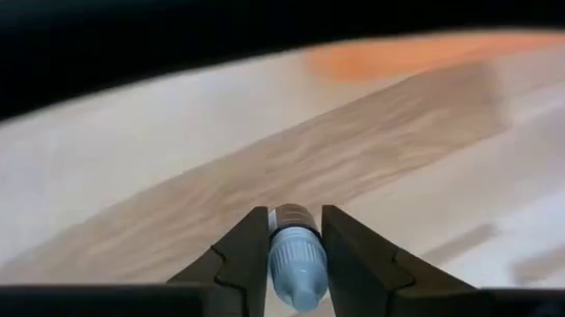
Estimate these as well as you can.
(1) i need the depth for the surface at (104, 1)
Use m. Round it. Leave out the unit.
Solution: 0.16
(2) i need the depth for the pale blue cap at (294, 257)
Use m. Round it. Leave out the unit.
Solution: 0.09
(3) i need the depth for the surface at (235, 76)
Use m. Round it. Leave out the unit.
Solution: 0.17
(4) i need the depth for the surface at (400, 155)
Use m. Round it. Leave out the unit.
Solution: 0.19
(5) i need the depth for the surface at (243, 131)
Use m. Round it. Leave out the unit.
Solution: 0.17
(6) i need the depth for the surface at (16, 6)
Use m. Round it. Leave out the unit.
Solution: 0.15
